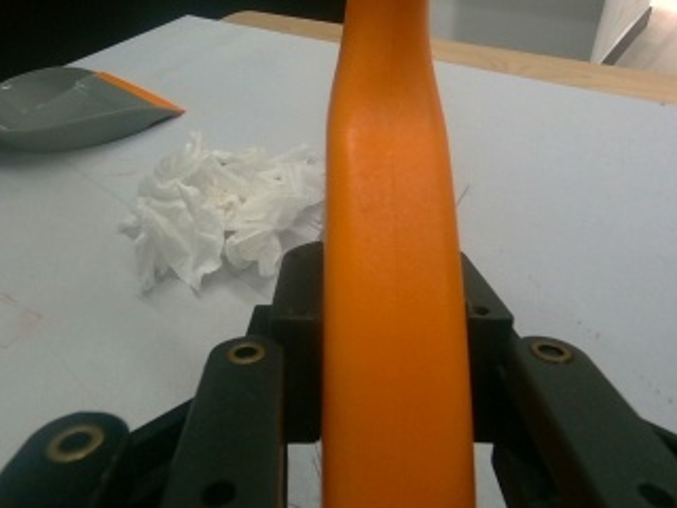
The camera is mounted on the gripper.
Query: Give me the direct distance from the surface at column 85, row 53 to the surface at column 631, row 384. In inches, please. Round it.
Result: ~27 in
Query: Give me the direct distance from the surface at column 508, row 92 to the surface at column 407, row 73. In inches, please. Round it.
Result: ~13 in
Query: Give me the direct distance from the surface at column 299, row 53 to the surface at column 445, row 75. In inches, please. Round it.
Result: ~6 in
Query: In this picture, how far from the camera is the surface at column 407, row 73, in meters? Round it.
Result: ~0.08 m
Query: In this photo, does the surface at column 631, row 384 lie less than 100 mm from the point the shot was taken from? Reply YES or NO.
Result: NO
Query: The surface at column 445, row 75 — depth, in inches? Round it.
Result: ~16 in
